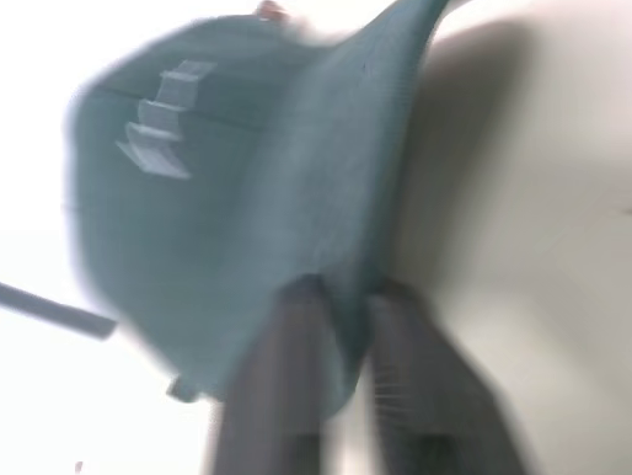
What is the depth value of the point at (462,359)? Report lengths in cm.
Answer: Approximately 9.0 centimetres.
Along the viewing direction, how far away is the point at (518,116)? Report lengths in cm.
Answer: Approximately 16.8 centimetres.
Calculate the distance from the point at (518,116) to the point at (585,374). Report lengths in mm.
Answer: Approximately 93 millimetres.
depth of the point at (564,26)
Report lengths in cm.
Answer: Approximately 17.0 centimetres.
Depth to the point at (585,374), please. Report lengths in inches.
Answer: Approximately 4.4 inches.
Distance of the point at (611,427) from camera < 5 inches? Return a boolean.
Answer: True
